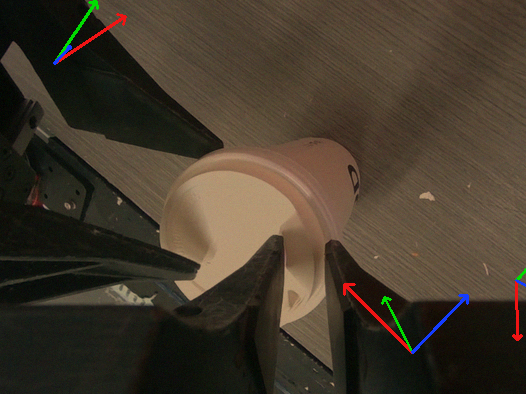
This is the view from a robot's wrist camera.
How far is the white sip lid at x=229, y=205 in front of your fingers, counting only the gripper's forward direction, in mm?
14 millimeters

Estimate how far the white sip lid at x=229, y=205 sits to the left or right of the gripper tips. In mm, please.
left 31 millimeters

